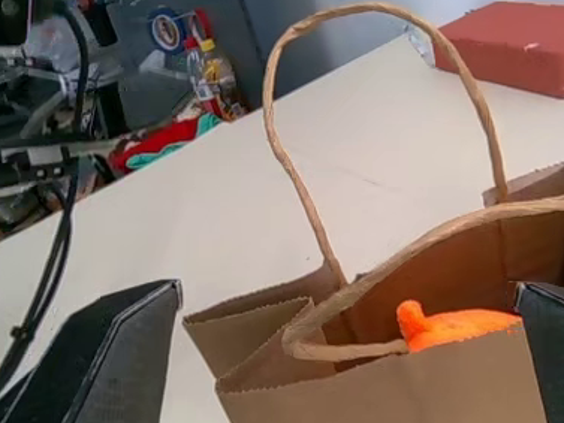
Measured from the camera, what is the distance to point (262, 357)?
197mm

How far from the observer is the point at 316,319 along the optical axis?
0.626 ft

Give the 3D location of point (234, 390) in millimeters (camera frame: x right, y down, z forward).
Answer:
(-16, 58, 188)

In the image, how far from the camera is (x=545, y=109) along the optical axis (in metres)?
0.630

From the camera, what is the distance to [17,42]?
295mm

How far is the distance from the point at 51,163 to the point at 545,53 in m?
0.538

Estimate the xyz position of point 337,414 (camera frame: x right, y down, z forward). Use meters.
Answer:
(0.018, 0.066, 0.185)

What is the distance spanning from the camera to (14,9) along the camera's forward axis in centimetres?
29.3

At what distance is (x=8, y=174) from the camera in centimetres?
31.0

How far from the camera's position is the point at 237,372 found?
193 mm

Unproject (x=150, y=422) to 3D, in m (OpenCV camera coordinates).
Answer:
(-0.019, 0.030, 0.083)

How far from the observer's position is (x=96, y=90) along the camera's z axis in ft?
1.095

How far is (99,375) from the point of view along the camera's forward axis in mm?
66

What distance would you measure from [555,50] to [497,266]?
0.458 metres
